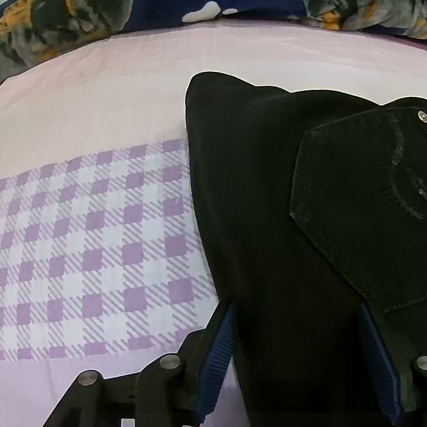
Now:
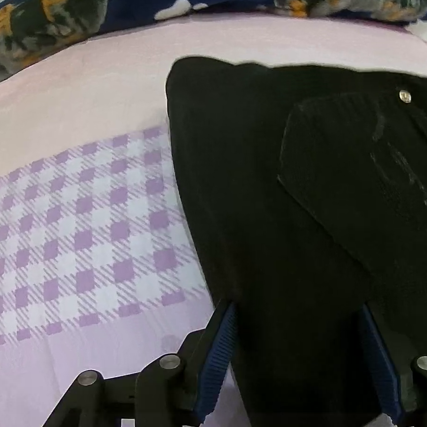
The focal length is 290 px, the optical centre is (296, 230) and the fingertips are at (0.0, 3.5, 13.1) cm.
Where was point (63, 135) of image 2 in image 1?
[77, 139]
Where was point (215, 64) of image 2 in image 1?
[236, 82]
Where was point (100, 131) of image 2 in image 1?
[117, 139]
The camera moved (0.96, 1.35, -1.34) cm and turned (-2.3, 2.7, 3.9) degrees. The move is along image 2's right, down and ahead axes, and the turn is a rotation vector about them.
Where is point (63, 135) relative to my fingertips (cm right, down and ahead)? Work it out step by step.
Match in image 1: (77, 139)
Lens distortion: too large to triangulate
Estimated depth: about 17.4 cm
Right of the camera: about -19.5 cm
Down from the camera: about -7.9 cm
Offset = (right, down, depth) - fingertips = (-19.5, -7.9, 17.4) - (0.0, 3.5, 13.1) = (-19.5, -11.4, 4.3) cm
Would closing now pinch that exact spot? no
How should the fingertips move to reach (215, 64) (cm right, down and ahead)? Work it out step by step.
Match in image 1: (236, 82)
Lens distortion: too large to triangulate
Estimated depth: about 17.0 cm
Right of the camera: about -5.5 cm
Down from the camera: about -11.3 cm
Offset = (right, down, depth) - fingertips = (-5.5, -11.3, 17.0) - (0.0, 3.5, 13.1) = (-5.5, -14.8, 3.9) cm
Would closing now pinch that exact spot? no
